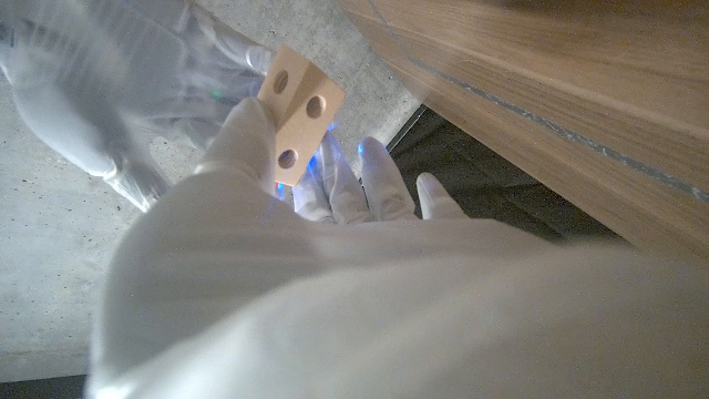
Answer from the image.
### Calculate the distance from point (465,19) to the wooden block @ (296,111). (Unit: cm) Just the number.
22.4

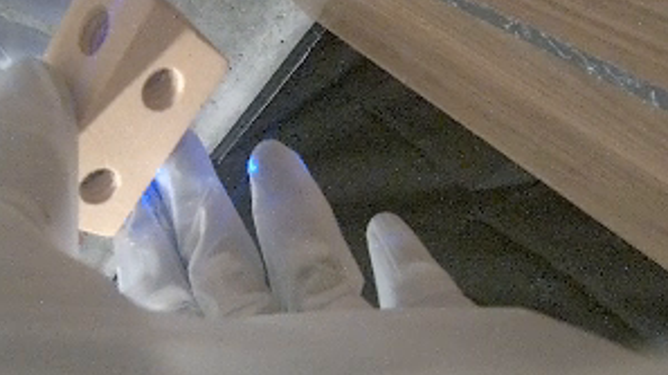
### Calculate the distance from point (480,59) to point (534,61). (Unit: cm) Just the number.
7.1

